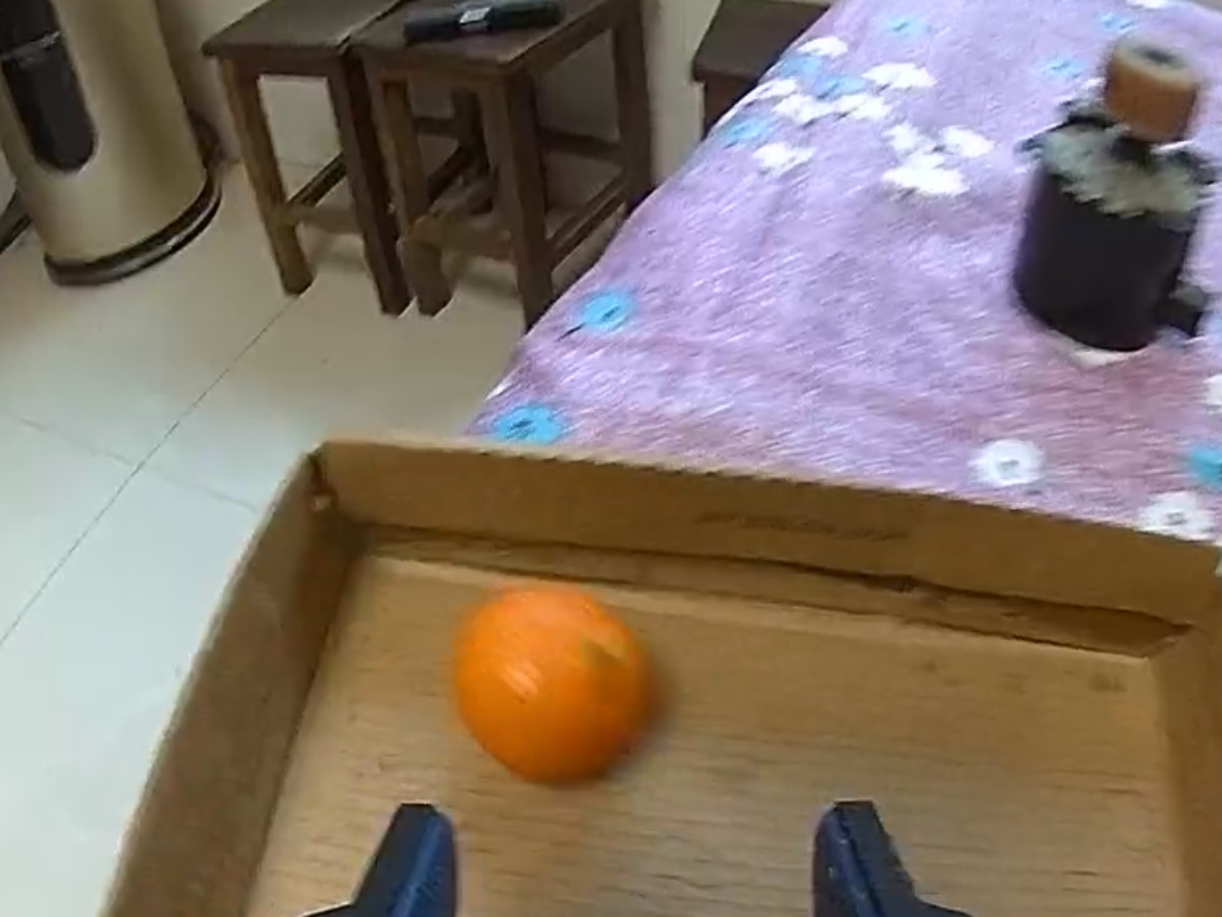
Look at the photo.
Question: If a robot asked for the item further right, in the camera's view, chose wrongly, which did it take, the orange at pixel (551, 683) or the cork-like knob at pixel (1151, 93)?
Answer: the orange

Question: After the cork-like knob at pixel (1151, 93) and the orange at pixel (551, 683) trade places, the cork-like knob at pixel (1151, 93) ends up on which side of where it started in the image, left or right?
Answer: left

